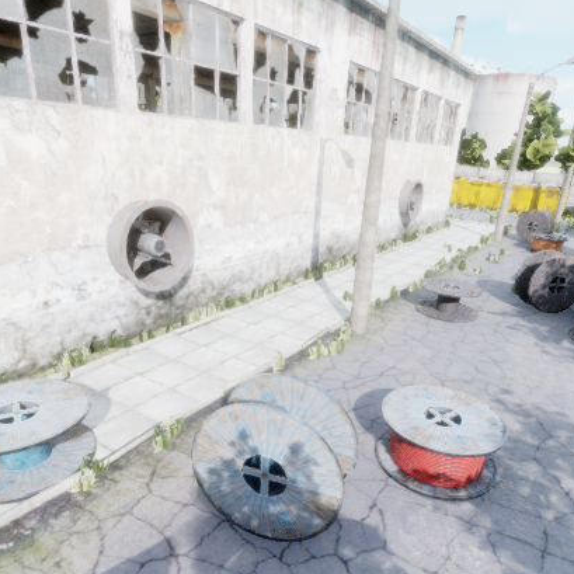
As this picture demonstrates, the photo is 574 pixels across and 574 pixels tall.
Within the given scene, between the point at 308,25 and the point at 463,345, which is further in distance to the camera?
the point at 308,25

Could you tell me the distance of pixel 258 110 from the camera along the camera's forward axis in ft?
134

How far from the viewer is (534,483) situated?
7.01m

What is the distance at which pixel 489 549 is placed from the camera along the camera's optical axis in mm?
5723

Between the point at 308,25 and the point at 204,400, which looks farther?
the point at 308,25

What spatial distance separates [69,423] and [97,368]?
3.62 meters

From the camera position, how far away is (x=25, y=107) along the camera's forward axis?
9.00 meters

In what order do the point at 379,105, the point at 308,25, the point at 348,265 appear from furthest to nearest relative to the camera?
the point at 348,265 → the point at 308,25 → the point at 379,105

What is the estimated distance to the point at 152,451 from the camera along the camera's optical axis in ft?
24.8

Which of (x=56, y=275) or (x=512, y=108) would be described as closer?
(x=56, y=275)

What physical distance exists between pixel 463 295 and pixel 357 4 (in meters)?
11.6

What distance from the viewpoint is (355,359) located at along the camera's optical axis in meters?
11.2

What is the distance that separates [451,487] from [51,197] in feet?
30.7

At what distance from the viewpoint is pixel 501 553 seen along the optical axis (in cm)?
566

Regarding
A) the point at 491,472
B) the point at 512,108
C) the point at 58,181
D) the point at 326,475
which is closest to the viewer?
the point at 326,475

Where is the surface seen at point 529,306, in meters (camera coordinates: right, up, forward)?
(8.95, -0.78, 16.06)

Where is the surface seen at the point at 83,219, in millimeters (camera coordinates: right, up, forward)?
(-4415, 1401, 10276)

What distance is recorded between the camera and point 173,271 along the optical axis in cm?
1211

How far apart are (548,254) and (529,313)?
2237mm

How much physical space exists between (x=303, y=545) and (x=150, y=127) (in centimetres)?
970

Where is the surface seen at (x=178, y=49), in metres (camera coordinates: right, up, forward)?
(-3.36, 7.37, 15.23)

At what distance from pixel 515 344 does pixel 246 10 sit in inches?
471

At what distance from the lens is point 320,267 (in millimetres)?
19046
